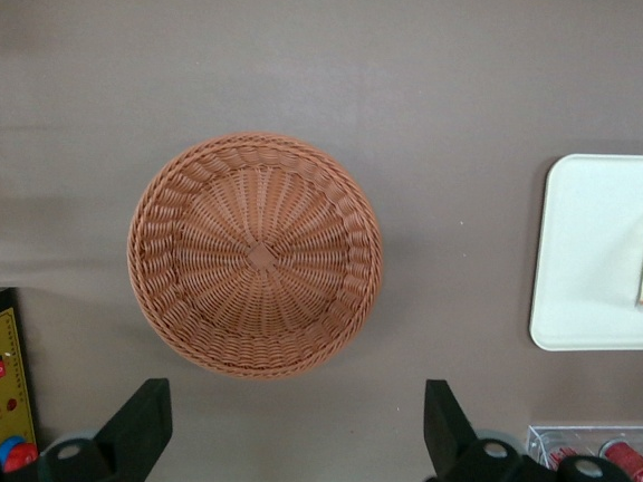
The basket @ (x=255, y=253) sits 0.55 m from the camera.
The depth of the tray @ (x=588, y=253) is 0.57 m.
From where the picture was taken, the spot at (x=41, y=318) is about 0.57 m away.
In camera coordinates, the spot at (x=241, y=348) has a depth of 0.54 m.
Depth-wise, of the spot at (x=145, y=399) and the spot at (x=218, y=323), the nearer is the spot at (x=145, y=399).
